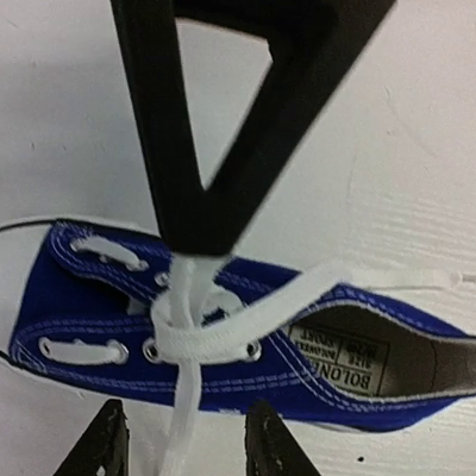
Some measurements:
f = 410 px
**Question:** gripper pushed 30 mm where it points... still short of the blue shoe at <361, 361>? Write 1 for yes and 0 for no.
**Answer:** 1

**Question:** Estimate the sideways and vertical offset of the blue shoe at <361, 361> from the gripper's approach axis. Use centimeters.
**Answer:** right 7.9 / down 5.1

